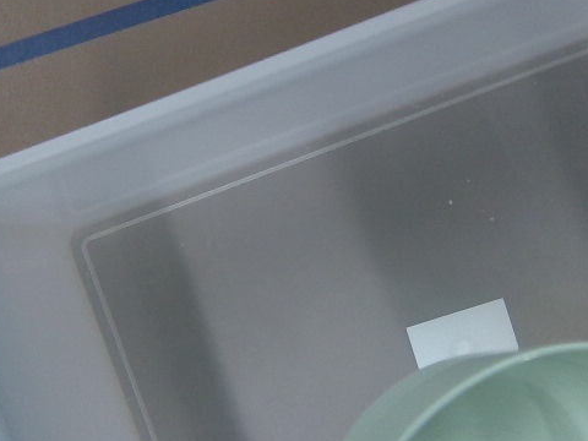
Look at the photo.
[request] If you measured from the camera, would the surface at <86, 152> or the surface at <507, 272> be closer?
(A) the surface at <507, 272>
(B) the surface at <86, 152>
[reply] B
